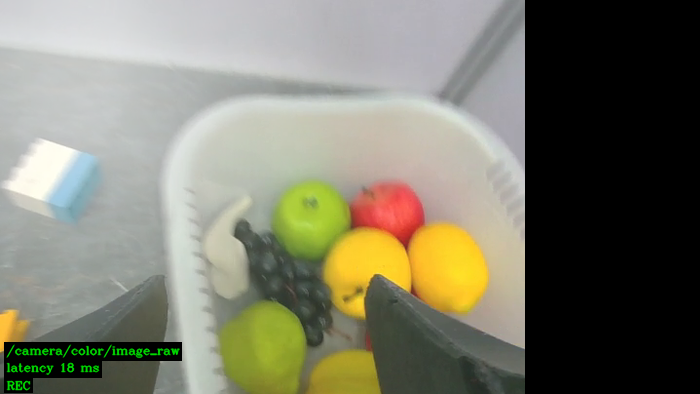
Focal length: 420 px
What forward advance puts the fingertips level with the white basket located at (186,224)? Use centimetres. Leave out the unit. 9
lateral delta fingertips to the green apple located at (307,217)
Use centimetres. 4 right
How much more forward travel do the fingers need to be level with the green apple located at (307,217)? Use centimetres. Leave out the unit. 17
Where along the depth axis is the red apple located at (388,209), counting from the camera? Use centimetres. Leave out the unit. 40
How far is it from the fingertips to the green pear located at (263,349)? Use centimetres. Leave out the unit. 19
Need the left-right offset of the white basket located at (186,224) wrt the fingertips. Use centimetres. 5 left
